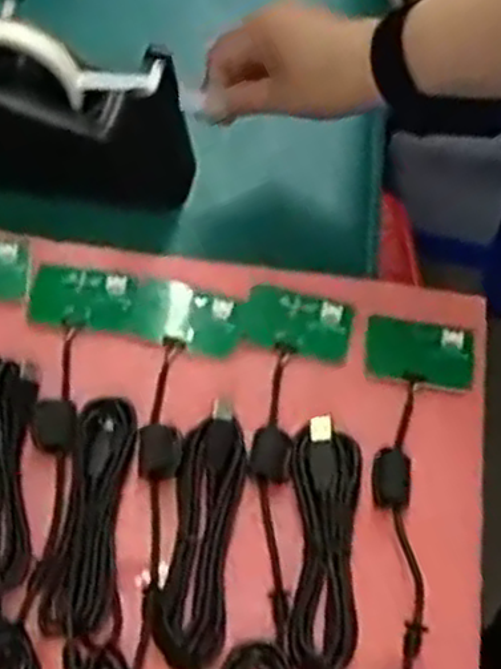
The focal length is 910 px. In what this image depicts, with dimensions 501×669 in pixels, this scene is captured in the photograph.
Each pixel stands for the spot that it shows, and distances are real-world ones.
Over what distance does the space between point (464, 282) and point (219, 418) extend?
0.91 meters

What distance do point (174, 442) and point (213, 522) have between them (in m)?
0.06

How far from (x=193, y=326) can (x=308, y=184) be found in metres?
0.18

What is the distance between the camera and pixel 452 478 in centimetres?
56.6

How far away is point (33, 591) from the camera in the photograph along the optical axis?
50.1 cm

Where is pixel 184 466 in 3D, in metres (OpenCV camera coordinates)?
(-0.040, 0.078, 0.533)

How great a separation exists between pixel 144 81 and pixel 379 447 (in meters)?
0.27

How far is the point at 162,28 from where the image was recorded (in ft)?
2.61

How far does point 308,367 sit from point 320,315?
0.126 feet

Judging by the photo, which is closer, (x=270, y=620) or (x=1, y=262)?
(x=270, y=620)

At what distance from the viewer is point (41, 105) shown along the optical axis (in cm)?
60.0

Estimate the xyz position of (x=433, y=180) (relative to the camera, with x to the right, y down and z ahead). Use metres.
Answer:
(0.243, -0.203, 1.253)

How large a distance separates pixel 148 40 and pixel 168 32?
0.02 metres

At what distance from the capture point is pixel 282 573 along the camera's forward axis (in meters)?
0.52

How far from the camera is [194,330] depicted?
587mm

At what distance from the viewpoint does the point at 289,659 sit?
48.5 cm

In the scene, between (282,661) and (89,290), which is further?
(89,290)

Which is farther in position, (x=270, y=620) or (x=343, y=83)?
(x=343, y=83)

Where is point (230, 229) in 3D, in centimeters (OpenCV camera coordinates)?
(-1.6, -8.1, 71.4)

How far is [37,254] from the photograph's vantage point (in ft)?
1.97

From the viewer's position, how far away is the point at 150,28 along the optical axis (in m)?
0.79
